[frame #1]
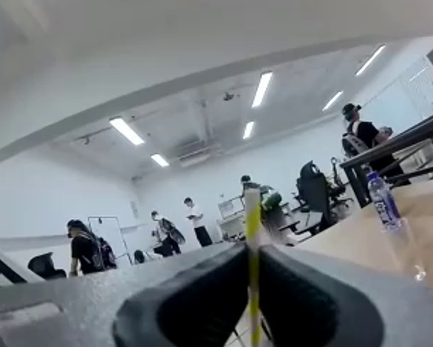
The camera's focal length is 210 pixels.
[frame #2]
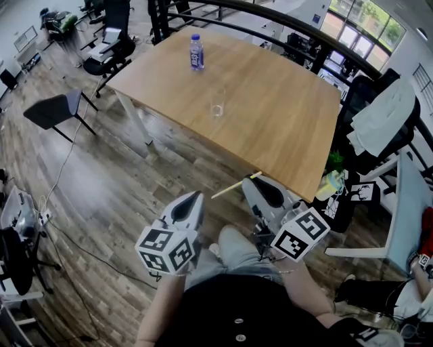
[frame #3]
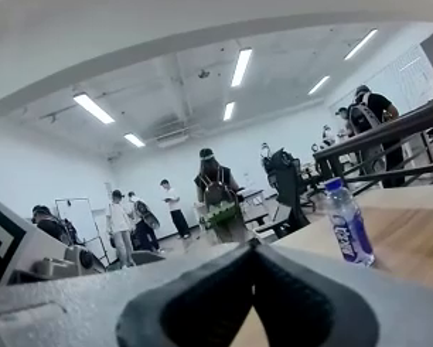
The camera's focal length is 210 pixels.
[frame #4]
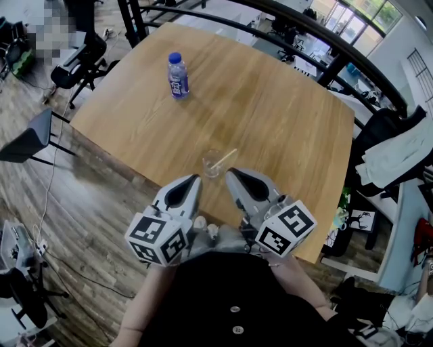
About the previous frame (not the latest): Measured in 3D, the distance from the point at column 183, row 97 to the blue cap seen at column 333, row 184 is 16.1 ft.
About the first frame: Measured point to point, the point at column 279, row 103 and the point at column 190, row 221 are 13.4 ft apart.
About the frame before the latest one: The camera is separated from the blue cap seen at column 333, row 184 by 1.4 ft.
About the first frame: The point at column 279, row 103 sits 17.9 ft from the camera.
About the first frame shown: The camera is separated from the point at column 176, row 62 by 5.6 ft.
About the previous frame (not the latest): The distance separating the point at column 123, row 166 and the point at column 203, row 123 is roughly 8.1 ft.
